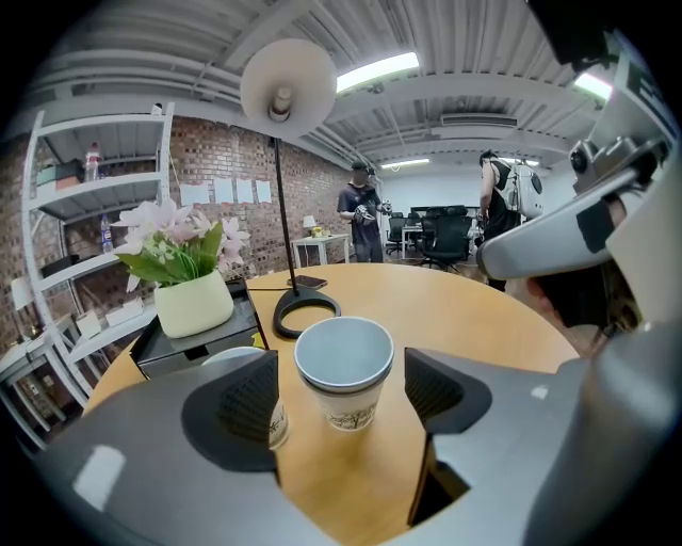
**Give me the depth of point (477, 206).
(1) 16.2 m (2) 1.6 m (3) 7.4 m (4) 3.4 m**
4

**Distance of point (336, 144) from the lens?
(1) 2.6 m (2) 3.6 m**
1

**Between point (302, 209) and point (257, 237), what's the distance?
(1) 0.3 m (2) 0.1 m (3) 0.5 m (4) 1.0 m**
4

